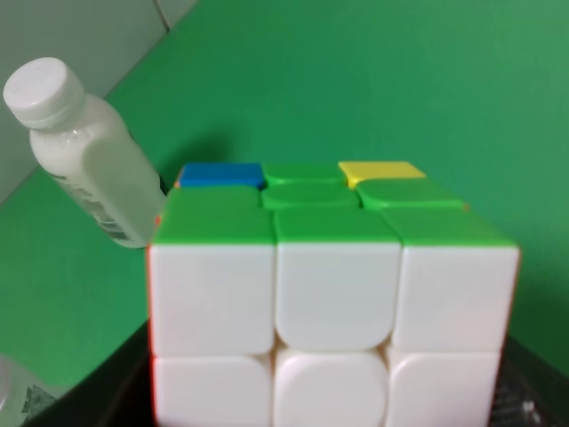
the cube at (339, 255) - width:
1.8cm
the cube at (339, 255) z-depth:
7.7cm
